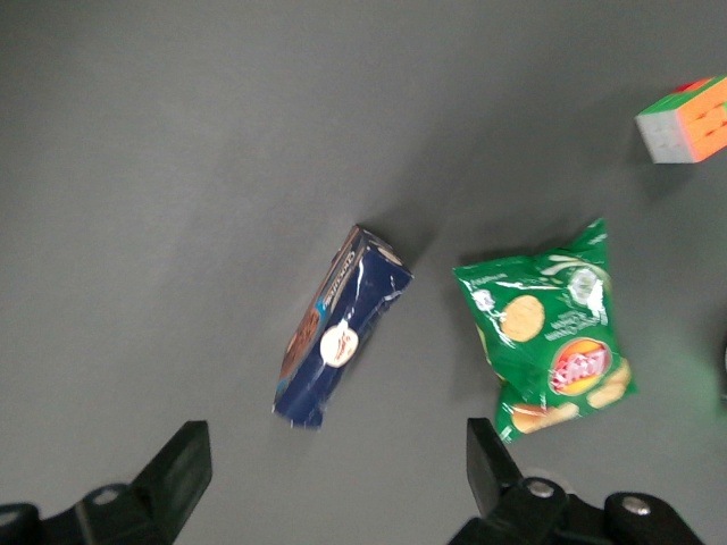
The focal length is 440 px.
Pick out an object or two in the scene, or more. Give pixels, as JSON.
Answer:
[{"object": "box", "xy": [339, 329]}]

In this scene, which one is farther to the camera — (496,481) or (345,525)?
(345,525)

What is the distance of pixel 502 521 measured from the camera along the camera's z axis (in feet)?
0.285

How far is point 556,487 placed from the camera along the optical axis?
102 millimetres

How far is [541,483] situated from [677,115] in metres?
0.262

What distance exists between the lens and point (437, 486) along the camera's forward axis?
0.364m

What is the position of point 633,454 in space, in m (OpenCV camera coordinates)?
(0.223, 0.148, 0.366)

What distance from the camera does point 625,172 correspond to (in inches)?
11.84

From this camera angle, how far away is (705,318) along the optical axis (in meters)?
0.340

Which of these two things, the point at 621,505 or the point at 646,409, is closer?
the point at 621,505

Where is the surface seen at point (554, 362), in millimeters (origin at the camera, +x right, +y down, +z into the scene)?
(121, 54, 282)

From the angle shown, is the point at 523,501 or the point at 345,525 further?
the point at 345,525

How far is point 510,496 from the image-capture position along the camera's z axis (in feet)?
0.329

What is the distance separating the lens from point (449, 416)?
34.6 centimetres

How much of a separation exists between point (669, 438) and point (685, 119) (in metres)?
0.259

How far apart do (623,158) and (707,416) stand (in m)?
0.233

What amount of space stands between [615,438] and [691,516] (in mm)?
120

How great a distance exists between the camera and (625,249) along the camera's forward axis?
317 mm
